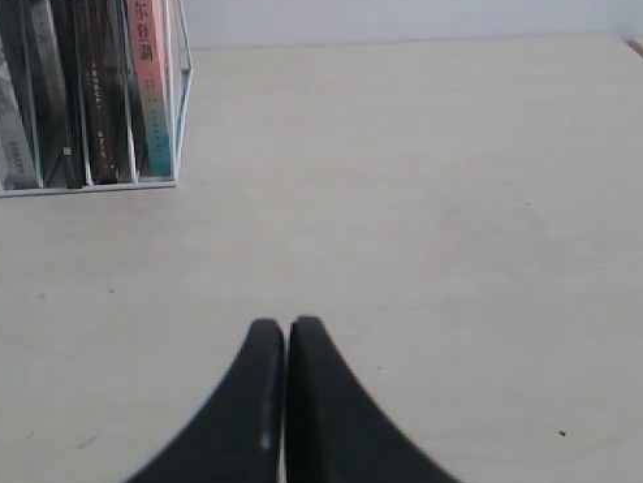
hey which is further back, the surface at (628,65) or the surface at (64,358)
Probably the surface at (628,65).
What's the depth of the surface at (385,124) in this frame?
That's 20.7 inches.
Kindly provide the distance between the surface at (628,65) and the surface at (225,56).
They're about 15.2 inches apart.
the depth at the surface at (225,56)?
24.9 inches or so.
